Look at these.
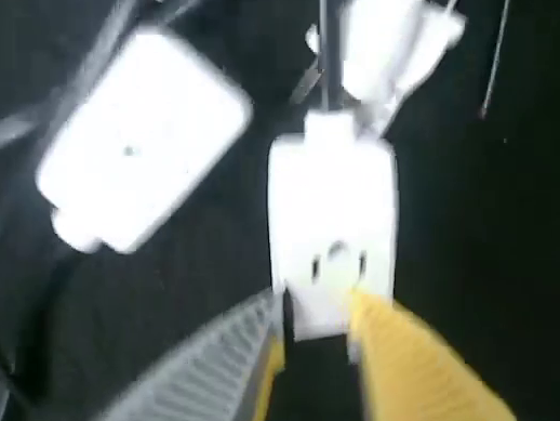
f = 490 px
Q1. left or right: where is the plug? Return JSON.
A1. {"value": "left"}

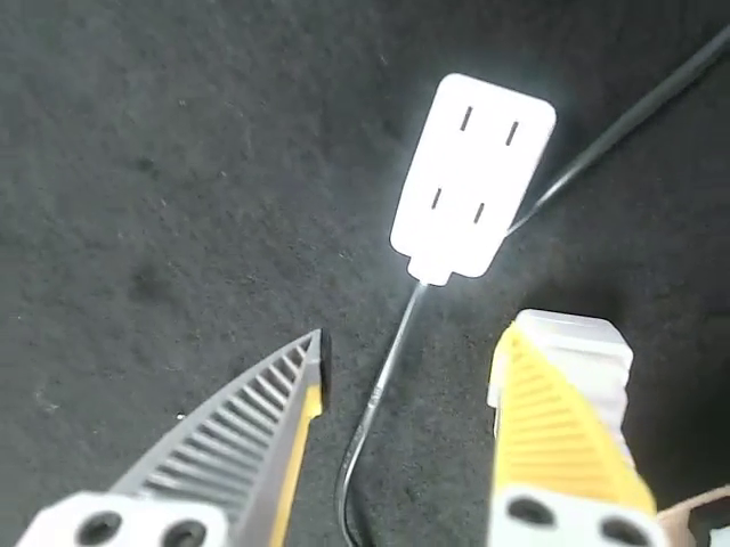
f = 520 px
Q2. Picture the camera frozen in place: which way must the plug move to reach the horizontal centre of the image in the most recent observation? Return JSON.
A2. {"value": "left"}

